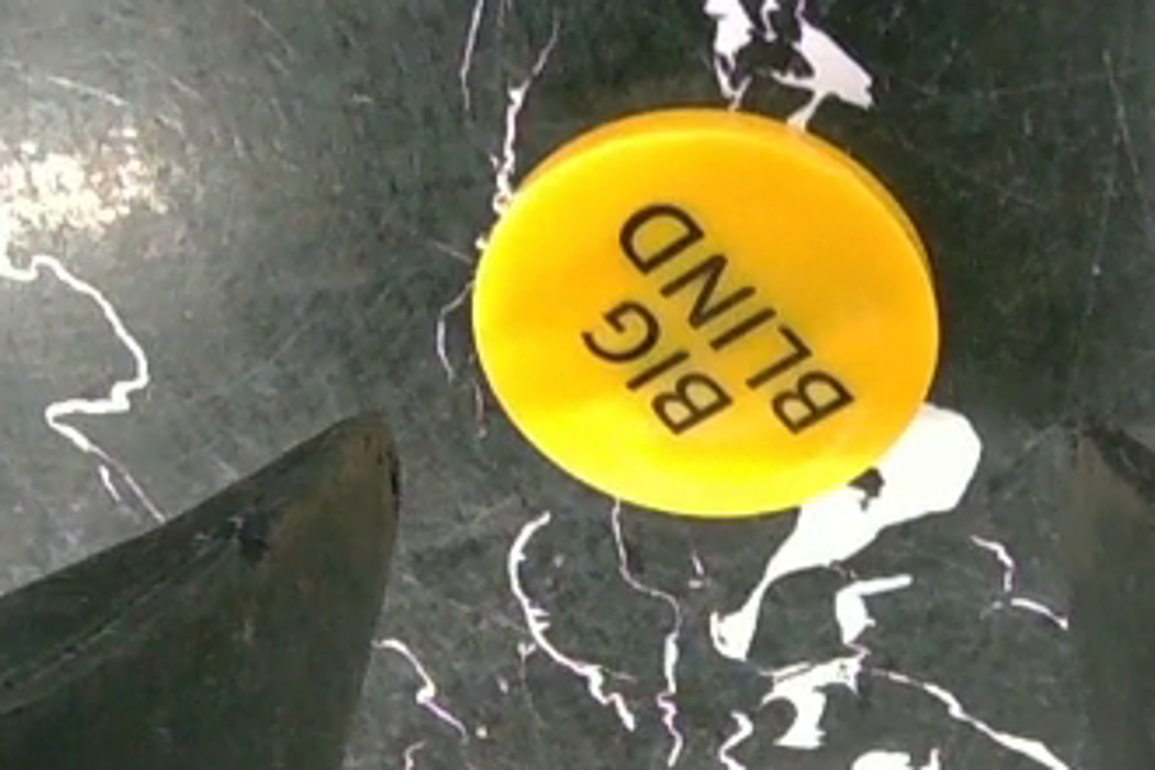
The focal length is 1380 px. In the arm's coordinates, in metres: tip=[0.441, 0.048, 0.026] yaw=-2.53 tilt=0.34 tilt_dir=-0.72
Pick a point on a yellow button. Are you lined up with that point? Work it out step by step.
Yellow button: pixel (708, 313)
Spot straight below the gripper: (722, 438)
Offset right in the image ≈ -0.001 m
Offset up in the image ≈ 0.016 m
Image right, in the arm's axes = (cos(yaw), sin(yaw)) = (cos(-2.53), sin(-2.53)) = (-0.819, -0.574)
Image up, in the arm's axes = (-sin(yaw), cos(yaw)) = (0.574, -0.819)
Move = offset right × image right + offset up × image up = -0.001 × (-0.819, -0.574) + 0.016 × (0.574, -0.819) = (0.010, -0.013) m
Goal = tip + move = (0.441, 0.048) + (0.010, -0.013) = (0.451, 0.035) m
Distance to move = √(0.010² + (-0.013)²) = 0.016 m
Lined up (within 0.02 m)? 0.016 < 0.02, so yes
